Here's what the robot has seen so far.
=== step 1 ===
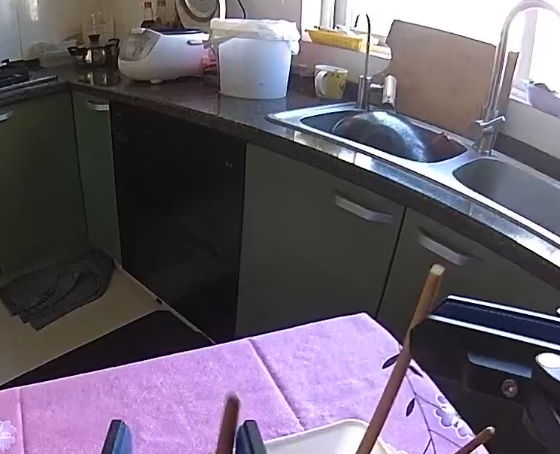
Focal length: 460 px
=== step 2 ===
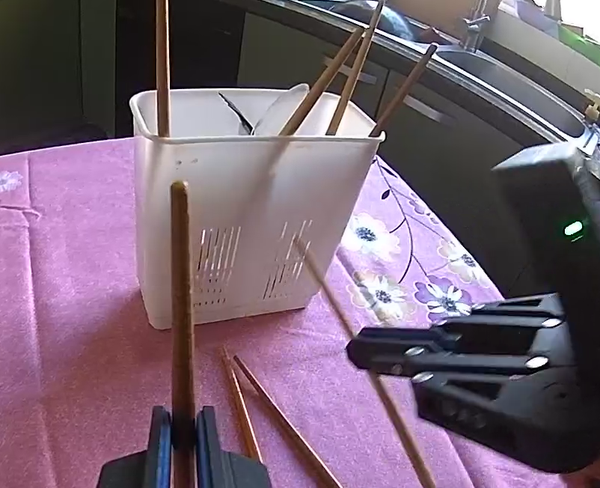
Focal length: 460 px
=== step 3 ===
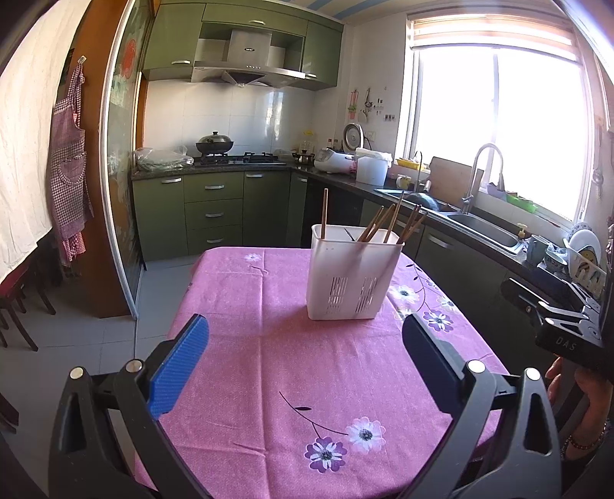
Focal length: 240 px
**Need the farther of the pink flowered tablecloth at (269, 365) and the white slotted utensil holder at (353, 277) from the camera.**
The white slotted utensil holder

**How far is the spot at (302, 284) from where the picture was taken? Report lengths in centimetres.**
50.6 cm

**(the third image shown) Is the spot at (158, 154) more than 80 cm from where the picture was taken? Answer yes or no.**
Yes

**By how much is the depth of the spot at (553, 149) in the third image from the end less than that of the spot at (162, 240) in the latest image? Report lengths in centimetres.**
54.4 cm

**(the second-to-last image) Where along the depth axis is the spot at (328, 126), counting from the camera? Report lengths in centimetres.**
30.1 cm

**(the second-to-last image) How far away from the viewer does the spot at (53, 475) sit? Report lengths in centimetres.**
21.2 cm

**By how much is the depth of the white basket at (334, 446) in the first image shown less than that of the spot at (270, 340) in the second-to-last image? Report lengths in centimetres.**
10.3 cm

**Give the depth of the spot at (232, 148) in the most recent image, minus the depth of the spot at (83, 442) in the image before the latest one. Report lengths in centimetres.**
181.8 cm

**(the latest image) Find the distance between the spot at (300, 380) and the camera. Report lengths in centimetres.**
28.9 cm

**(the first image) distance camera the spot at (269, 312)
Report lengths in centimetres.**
117.1 cm

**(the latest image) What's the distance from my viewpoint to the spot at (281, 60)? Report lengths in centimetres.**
180.8 cm

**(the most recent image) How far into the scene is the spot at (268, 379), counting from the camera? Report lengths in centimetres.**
28.3 cm

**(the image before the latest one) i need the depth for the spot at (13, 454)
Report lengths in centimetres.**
21.2 cm

